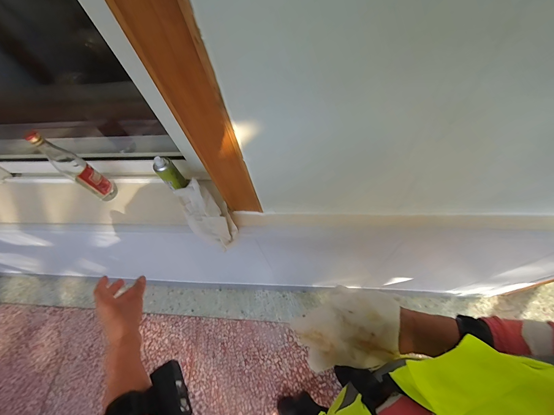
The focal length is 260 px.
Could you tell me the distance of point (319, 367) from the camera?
1.359 ft

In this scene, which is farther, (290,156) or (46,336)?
(46,336)

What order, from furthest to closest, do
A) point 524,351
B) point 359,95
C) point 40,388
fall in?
point 40,388, point 359,95, point 524,351

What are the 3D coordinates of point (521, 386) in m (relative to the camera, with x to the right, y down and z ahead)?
(0.175, 0.128, 0.183)

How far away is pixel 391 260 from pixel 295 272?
49.0 cm

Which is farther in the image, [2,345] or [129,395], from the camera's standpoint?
[2,345]

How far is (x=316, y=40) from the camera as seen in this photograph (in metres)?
0.708

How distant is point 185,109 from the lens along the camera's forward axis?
42.2 cm

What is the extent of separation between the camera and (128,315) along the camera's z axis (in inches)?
16.23

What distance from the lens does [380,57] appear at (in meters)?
0.551

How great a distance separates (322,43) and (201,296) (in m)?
1.344

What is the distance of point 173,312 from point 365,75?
146.4 centimetres

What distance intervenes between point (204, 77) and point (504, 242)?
3.172ft

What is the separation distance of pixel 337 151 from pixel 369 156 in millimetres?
113

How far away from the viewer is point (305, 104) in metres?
0.833

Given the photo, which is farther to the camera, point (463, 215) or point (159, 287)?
point (159, 287)

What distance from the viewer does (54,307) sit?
155.3 cm

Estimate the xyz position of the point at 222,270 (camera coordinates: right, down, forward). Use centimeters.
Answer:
(-30.2, 35.0, 143.2)

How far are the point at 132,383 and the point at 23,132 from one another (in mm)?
1209

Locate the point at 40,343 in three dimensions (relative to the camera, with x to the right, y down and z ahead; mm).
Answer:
(-1343, 773, 1462)

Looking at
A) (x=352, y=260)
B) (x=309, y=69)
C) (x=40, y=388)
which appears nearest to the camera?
(x=309, y=69)

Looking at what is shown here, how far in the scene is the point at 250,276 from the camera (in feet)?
4.718

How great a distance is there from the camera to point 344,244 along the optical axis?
1.176 metres
